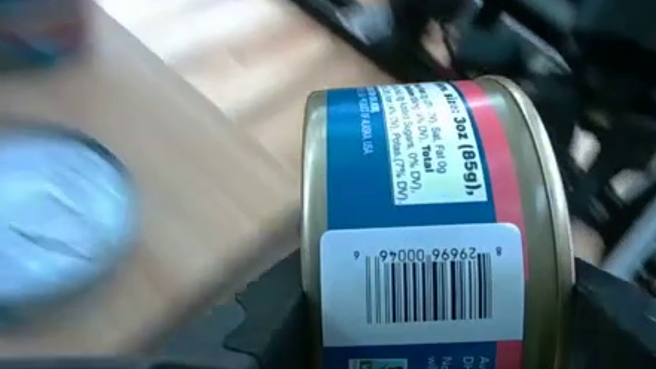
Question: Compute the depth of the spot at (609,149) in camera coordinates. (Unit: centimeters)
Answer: 23.8

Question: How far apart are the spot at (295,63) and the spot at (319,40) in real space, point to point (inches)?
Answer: 2.6

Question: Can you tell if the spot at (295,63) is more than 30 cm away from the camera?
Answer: Yep.

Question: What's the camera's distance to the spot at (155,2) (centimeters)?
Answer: 59.9

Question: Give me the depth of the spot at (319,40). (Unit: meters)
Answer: 0.643

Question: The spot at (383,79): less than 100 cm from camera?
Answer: Yep.

